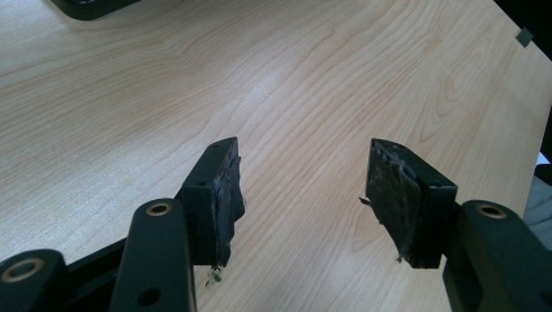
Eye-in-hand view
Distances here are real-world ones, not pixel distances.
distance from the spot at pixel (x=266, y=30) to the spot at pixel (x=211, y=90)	3.1 inches
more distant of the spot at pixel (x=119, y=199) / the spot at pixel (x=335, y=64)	the spot at pixel (x=335, y=64)
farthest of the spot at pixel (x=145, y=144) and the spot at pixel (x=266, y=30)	the spot at pixel (x=266, y=30)
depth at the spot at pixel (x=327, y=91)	9.1 inches
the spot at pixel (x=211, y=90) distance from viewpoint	7.6 inches
